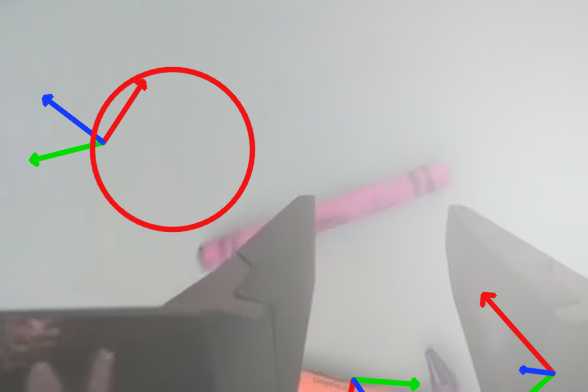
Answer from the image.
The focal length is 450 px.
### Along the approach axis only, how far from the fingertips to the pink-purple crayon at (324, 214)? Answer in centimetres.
About 1.4 cm.

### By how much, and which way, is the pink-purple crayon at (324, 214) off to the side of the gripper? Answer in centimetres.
Left by 1.4 cm.

